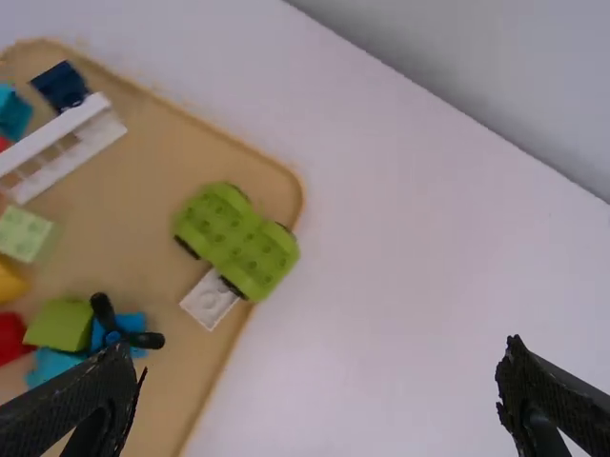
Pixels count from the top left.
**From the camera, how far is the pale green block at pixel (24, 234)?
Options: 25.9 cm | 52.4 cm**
25.9 cm

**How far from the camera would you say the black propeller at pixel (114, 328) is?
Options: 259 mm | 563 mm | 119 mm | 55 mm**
259 mm

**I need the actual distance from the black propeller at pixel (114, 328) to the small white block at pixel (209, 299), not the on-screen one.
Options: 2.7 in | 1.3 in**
2.7 in

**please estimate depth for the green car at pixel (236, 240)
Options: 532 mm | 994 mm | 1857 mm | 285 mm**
285 mm

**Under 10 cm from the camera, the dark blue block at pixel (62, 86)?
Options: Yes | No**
No

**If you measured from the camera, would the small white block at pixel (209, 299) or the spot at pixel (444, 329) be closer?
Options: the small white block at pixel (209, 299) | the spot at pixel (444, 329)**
the small white block at pixel (209, 299)

